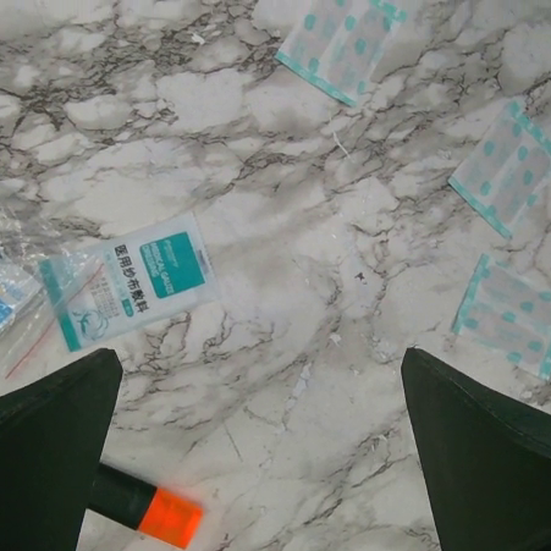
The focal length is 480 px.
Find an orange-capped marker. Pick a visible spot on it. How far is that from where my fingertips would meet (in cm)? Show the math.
Where the fingertips would meet: at (261, 360), depth ~ 14.9 cm
Orange-capped marker: at (166, 516), depth ~ 28.7 cm
Ahead = object depth - fingertip depth = 28.7 - 14.9 = 13.8 cm
Right of the fingertips ~ -6.3 cm
Down from the fingertips ~ 11.2 cm
Distance = sqrt(ahead**2 + right**2 + down**2) = sqrt(13.8**2 + (-6.3)**2 + 11.2**2) = 18.9 cm
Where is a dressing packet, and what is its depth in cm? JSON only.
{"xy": [138, 281], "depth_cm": 30.3}
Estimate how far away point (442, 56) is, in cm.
36.0
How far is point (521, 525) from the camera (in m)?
0.078
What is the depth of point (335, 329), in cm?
33.1
